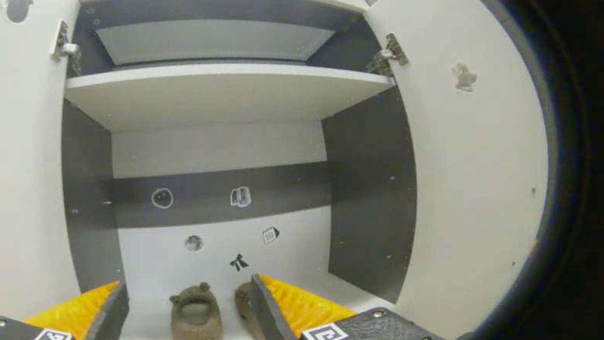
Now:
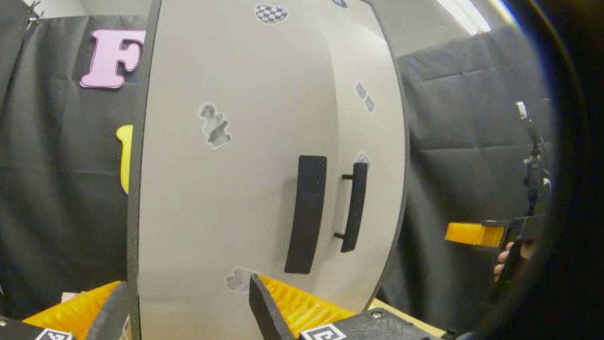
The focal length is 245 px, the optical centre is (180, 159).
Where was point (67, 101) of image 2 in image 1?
hidden
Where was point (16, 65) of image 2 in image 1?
out of view
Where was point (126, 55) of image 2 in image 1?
hidden
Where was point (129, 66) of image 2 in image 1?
hidden
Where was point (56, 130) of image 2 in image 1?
hidden
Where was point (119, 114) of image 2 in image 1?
hidden
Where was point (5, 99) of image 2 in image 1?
out of view
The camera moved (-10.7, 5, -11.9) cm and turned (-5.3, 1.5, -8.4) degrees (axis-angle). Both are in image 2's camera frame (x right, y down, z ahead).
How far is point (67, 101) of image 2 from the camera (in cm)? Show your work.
Match in image 1: hidden, so can't triangulate
Estimated depth: about 89.2 cm
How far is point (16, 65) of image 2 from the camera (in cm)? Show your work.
Match in image 1: out of view, so can't triangulate
Estimated depth: about 83.5 cm
